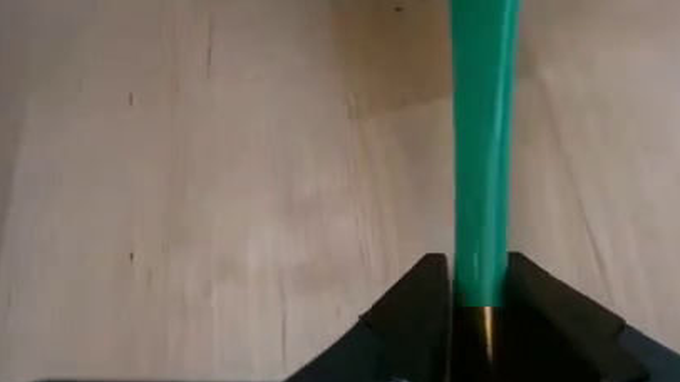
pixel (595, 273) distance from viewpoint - 10.1 centimeters
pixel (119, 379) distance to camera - 12.3 centimeters
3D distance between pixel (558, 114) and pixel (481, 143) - 2.7 centimeters
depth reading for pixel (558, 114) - 11.6 centimeters
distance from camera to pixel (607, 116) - 11.3 centimeters
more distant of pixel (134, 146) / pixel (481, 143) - pixel (134, 146)
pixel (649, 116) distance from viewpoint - 11.0 centimeters
